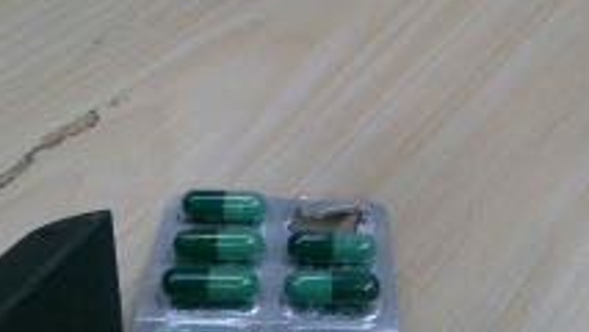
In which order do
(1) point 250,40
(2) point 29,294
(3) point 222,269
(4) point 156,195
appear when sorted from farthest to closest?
(1) point 250,40, (4) point 156,195, (3) point 222,269, (2) point 29,294

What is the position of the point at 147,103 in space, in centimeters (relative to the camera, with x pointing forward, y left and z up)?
(17.5, 4.2, 1.8)

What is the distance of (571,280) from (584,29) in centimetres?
9.3

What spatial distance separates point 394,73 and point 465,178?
0.04m

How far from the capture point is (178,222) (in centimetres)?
15.0

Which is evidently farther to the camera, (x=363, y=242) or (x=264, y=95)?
(x=264, y=95)

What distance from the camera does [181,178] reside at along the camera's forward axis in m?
0.16

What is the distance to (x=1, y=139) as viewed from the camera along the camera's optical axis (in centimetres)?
16.7

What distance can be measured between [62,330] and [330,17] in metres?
0.14

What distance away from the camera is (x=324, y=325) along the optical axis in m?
0.13

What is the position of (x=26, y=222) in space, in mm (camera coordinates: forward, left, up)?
(154, 68, -15)

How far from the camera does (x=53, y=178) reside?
0.528ft

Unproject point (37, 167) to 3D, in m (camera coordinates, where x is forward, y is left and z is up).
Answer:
(0.163, 0.069, -0.001)

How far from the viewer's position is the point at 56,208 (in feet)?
0.51

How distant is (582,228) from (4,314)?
140 mm

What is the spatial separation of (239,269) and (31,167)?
69mm

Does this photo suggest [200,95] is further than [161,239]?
Yes

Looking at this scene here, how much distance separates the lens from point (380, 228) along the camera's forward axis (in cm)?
15.0

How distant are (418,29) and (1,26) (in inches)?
5.15

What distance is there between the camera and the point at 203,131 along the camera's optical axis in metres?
0.17

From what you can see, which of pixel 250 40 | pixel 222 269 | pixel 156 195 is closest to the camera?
pixel 222 269

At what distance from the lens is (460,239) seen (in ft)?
0.50

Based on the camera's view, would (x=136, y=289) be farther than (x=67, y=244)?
Yes
